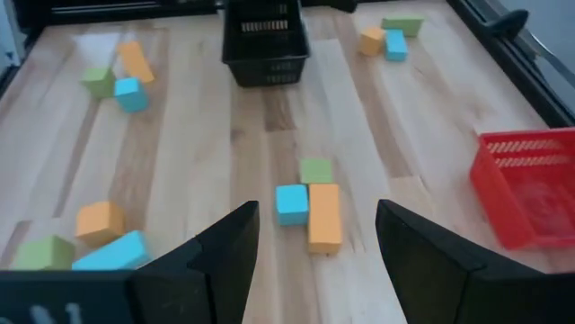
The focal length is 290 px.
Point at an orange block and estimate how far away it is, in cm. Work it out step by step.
Location: (324, 225)
Edge pixels: (325, 184), (325, 252)
Apparent span = 252 − 184 = 68 px
Actual span ≈ 6.5 cm
Depth = focal length × actual span / apparent span = 290 × 6.5 / 68 = 27.7 cm
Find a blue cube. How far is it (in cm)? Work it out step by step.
Location: (130, 94)
Edge pixels: (127, 78), (135, 112)
Apparent span = √((135 − 127)² + (112 − 78)²) = 35 px
Actual span ≈ 4.4 cm
Depth = focal length × actual span / apparent span = 290 × 4.4 / 35 = 36.5 cm
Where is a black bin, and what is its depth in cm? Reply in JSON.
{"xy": [266, 46], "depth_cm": 46.5}
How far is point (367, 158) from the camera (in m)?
0.341
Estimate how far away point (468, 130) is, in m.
0.364
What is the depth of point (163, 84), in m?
0.418
